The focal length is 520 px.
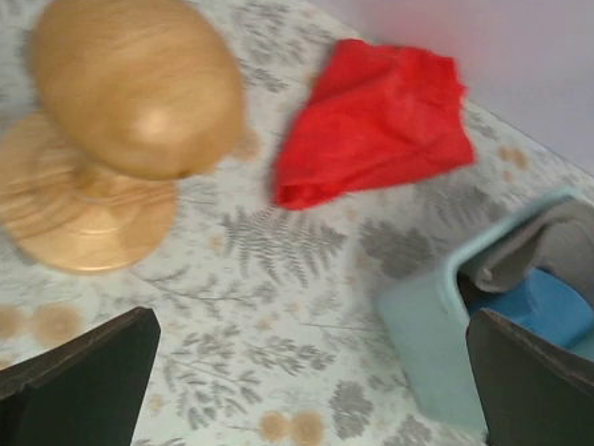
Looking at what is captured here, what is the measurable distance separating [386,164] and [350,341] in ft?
0.748

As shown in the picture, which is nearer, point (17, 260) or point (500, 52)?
point (17, 260)

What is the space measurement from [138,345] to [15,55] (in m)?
0.441

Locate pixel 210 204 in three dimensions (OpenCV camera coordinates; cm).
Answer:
(-8.8, -1.8, 54.0)

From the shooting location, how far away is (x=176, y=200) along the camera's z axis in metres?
0.498

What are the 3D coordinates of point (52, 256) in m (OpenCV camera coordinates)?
(-0.200, 0.028, 0.432)

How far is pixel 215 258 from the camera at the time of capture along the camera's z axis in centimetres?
52.6

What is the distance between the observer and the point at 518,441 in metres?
0.111

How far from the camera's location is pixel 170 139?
11.33 inches

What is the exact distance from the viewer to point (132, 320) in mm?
137

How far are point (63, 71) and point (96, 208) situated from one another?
202 millimetres

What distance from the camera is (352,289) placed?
1.975ft

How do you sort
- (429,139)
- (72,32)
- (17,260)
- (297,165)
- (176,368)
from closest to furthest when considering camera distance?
1. (72,32)
2. (17,260)
3. (176,368)
4. (297,165)
5. (429,139)

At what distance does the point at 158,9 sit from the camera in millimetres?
294

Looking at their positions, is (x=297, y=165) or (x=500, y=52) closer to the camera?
(x=297, y=165)

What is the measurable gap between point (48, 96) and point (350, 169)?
0.388 m

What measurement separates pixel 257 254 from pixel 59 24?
0.318 metres

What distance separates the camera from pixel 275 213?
57.7cm

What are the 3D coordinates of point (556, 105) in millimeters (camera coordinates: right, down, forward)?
(404, -182, 793)

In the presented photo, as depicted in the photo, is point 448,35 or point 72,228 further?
point 448,35

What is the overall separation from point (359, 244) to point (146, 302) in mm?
263

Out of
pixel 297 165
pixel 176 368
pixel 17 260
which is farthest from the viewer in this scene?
pixel 297 165

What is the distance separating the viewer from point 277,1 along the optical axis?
2.165 feet
